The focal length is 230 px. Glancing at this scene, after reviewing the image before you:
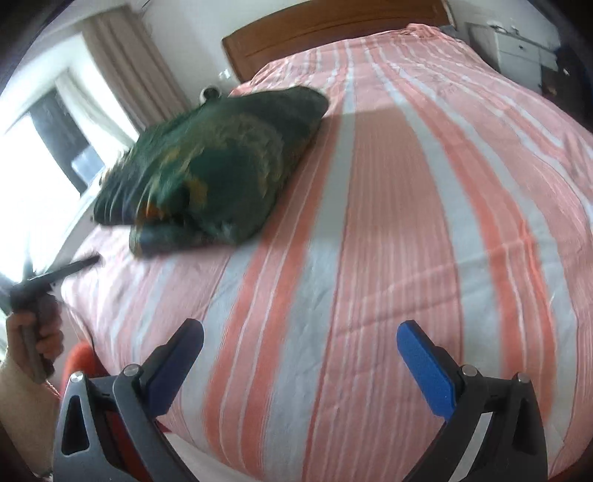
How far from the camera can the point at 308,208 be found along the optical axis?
8.82 inches

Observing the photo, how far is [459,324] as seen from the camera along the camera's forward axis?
0.360ft

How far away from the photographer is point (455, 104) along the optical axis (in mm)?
286

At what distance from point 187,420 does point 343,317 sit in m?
0.153

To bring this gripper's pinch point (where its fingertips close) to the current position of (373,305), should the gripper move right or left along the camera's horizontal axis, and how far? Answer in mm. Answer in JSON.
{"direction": "right", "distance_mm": 47}

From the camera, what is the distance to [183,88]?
5.593 feet

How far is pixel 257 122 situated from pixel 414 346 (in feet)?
0.859

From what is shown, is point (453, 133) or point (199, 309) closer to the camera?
point (199, 309)

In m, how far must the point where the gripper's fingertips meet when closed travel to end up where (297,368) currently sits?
0.036

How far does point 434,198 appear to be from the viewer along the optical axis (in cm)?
17.4

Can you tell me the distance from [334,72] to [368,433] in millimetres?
1159

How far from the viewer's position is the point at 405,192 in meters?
0.191

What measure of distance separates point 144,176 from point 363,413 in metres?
0.298

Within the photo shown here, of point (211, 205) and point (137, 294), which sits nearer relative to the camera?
point (211, 205)

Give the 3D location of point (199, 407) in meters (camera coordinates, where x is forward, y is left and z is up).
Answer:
(0.137, 0.078, -0.118)

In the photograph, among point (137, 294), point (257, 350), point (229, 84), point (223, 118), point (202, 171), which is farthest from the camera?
point (229, 84)

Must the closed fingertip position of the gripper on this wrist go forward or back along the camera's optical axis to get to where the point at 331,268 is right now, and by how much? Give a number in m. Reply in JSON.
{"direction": "forward", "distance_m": 0.041}

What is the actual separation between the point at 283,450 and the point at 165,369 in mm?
94

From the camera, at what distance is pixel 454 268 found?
132 millimetres

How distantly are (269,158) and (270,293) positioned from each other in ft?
0.456

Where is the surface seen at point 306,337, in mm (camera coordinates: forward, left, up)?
(145, -5, -55)

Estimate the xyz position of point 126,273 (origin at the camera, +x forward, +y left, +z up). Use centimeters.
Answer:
(30.7, 29.4, -3.1)

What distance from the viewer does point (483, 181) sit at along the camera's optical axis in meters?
0.163

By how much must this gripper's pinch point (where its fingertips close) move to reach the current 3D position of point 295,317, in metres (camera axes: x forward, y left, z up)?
(0.028, 0.004, -0.007)

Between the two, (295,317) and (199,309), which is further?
(199,309)

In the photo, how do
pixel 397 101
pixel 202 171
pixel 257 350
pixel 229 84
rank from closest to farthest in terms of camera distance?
pixel 257 350
pixel 202 171
pixel 397 101
pixel 229 84

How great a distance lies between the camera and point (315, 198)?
22.9cm
